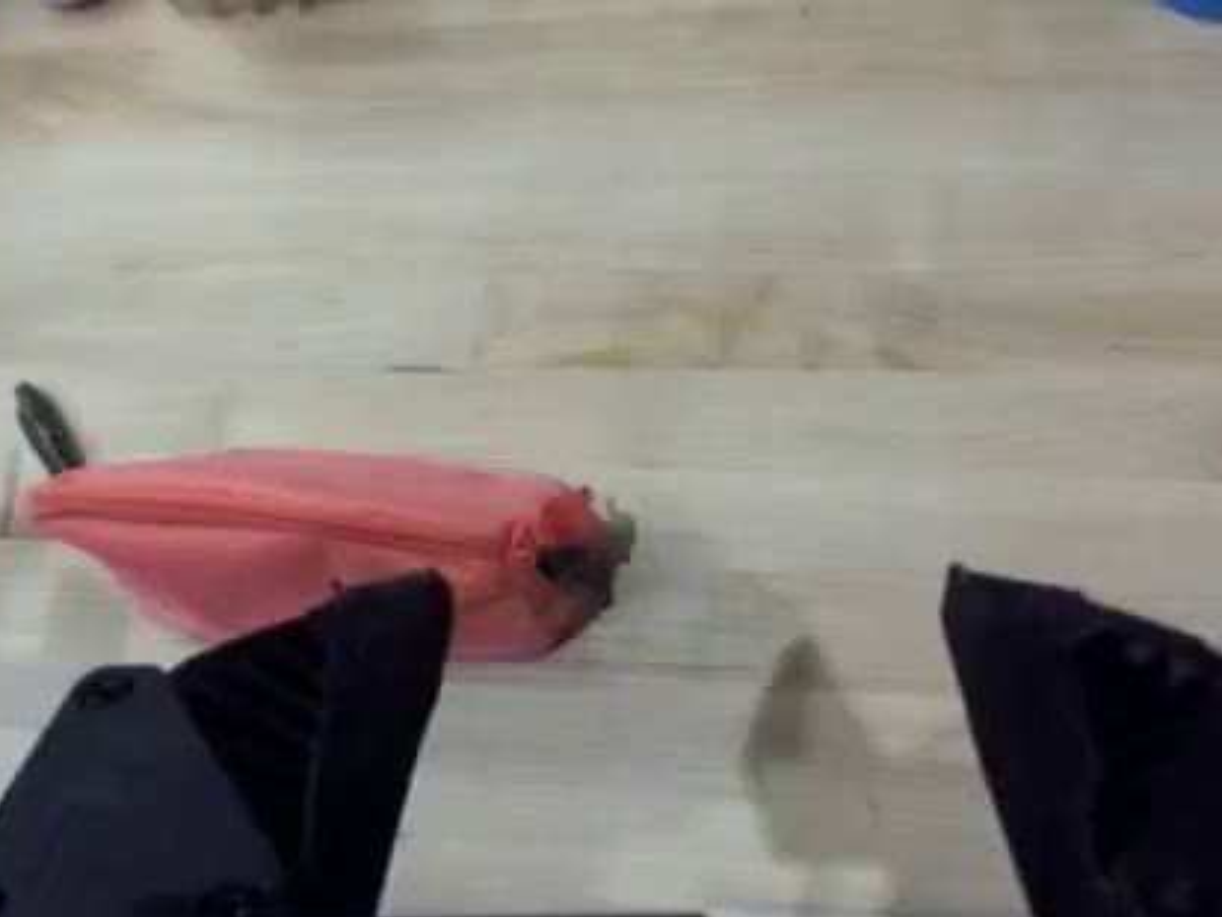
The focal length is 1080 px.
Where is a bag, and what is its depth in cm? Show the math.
Position in the image: (235, 533)
Endpoints: (27, 495), (610, 598)
Span in pixels = √((610 − 27)² + (598 − 495)²) = 592 px
True span ≈ 23.8 cm
Depth = focal length × true span ÷ span in pixels = 1080 × 23.8 ÷ 592 = 43.4 cm
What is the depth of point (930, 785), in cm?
42.8
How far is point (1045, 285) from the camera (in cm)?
45.7
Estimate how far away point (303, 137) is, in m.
0.551
